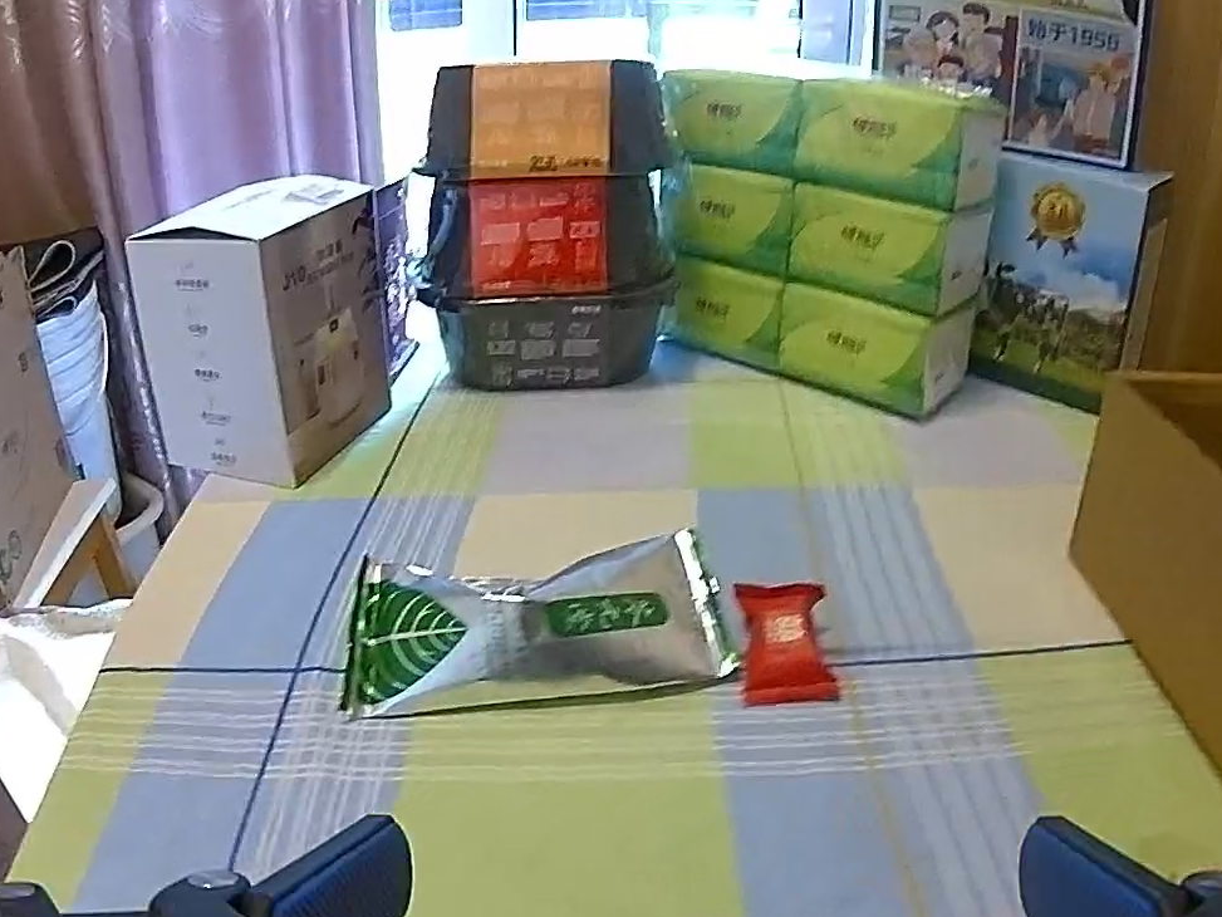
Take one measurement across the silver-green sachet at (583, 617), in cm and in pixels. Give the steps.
Actual size ≈ 18.7 cm
Edges: (346, 640), (713, 606)
Apparent size = √((713 - 346)² + (640 - 606)²) = 369 px
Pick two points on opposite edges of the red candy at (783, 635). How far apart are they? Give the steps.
Actual size ≈ 6.4 cm
Edges: (777, 583), (791, 704)
Apparent size = √((791 - 777)² + (704 - 583)²) = 122 px
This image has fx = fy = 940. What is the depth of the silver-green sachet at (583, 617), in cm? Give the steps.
Depth = focal length × actual size / apparent size = 940 × 18.7 / 369 = 47.6 cm
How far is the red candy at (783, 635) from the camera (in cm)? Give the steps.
Depth = focal length × actual size / apparent size = 940 × 6.4 / 122 = 49.3 cm
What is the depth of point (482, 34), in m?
1.461
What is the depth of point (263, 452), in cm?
58.3
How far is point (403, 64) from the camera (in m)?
1.432
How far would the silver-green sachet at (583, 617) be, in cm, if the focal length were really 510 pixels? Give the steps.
Depth = focal length × actual size / apparent size = 510 × 18.7 / 369 = 25.8 cm
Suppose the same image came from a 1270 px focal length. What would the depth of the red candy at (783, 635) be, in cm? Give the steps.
Depth = focal length × actual size / apparent size = 1270 × 6.4 / 122 = 66.6 cm
